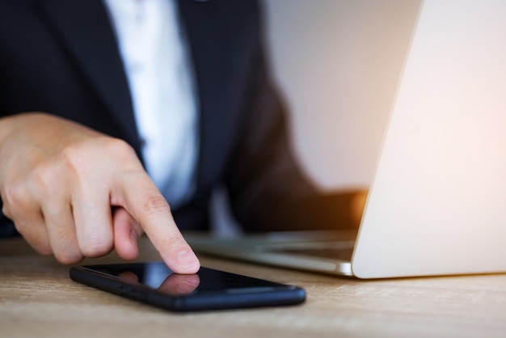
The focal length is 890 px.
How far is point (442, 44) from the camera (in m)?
0.572
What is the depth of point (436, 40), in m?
0.571
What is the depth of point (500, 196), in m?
0.613
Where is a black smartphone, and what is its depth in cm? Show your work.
Location: (187, 286)
Endpoints: (70, 275), (305, 299)
Size in pixels = √((305 − 70)² + (299 − 275)²) = 236 px
Actual size ≈ 13.5 cm
Depth = focal length × actual size / size in pixels = 890 × 13.5 / 236 = 50.9 cm
